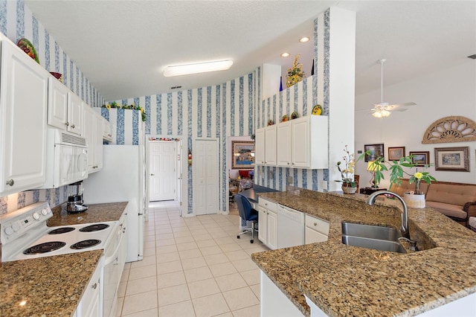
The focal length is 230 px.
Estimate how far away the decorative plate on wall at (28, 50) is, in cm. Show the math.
Edges: (16, 43), (39, 62)
True size ≈ 20.4 cm
Size in the image = √((39 - 16)² + (62 - 43)²) = 30 px
Distance from the camera = focal length × true size / size in the image = 230 × 20.4 / 30 = 156.4 cm
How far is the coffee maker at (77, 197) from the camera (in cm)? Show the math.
Edges: (78, 181), (78, 213)
True size ≈ 37.1 cm
Size in the image = 213 - 181 = 32 px
Distance from the camera = focal length × true size / size in the image = 230 × 37.1 / 32 = 266.7 cm
